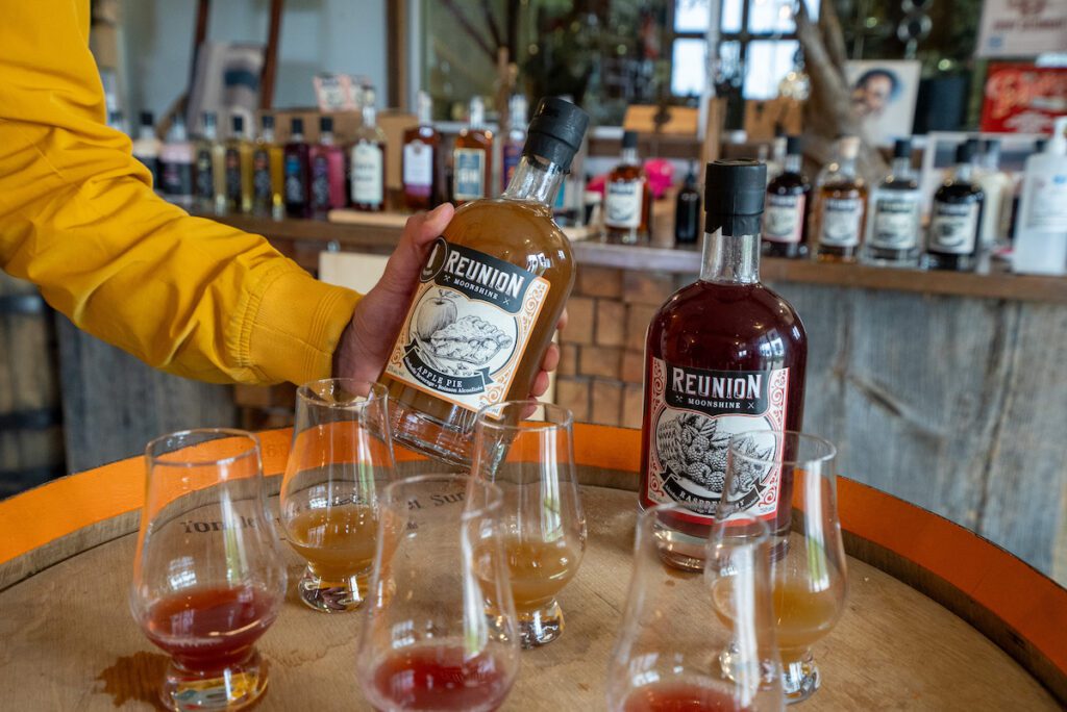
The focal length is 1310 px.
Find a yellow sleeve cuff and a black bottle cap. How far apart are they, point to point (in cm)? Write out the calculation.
Yellow sleeve cuff: at (295, 326), depth ≈ 89.6 cm
Black bottle cap: at (735, 196), depth ≈ 69.9 cm
Gap in the image plane ≈ 27.8 cm
Depth gap = 89.6 - 69.9 = 19.7 cm
Distance = √(gap in the image plane² + depth gap²) = √(27.8² + 19.7²) = 34.1 cm
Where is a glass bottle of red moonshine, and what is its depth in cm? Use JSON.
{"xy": [718, 367], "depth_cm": 72.4}
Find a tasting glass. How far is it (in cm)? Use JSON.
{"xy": [793, 541], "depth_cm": 63.0}
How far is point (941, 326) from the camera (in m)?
1.30
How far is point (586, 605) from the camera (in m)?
0.70
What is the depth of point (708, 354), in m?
0.73
